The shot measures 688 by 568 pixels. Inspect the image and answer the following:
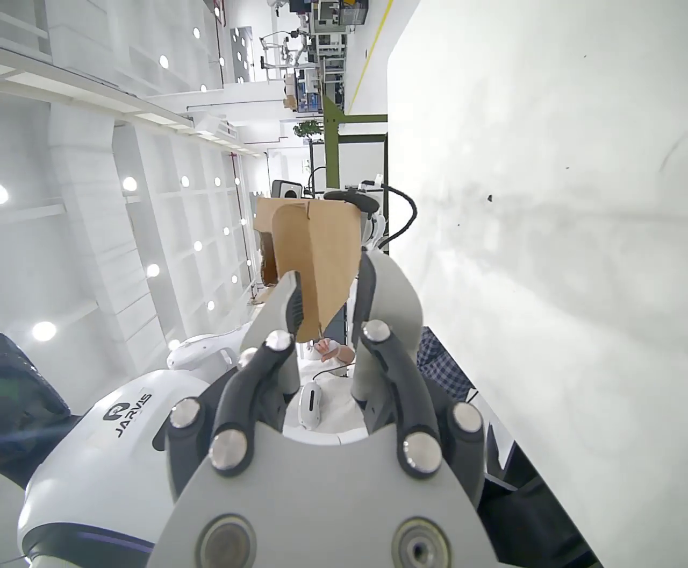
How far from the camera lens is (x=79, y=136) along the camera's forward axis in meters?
3.347

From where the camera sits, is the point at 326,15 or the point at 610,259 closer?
the point at 610,259

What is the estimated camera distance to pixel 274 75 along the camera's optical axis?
5.301 meters

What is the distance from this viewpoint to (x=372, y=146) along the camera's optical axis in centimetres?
135.9

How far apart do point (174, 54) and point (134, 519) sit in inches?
259.19

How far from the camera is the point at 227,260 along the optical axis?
6396 mm

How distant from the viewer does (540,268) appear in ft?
0.756

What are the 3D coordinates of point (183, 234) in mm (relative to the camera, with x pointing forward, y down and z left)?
(4919, -655, 3017)

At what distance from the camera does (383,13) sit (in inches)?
99.63

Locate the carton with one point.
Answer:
(317,252)

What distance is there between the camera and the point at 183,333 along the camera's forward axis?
4542mm

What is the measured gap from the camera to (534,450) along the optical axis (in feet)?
0.800

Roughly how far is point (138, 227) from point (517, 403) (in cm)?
548.7

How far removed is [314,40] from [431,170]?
560.5cm

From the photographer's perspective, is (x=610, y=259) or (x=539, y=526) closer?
(x=610, y=259)

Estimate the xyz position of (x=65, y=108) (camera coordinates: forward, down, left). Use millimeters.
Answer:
(3013, -2081, 3567)

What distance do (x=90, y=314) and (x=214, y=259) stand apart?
103.78 inches

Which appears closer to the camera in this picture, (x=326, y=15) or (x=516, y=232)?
(x=516, y=232)
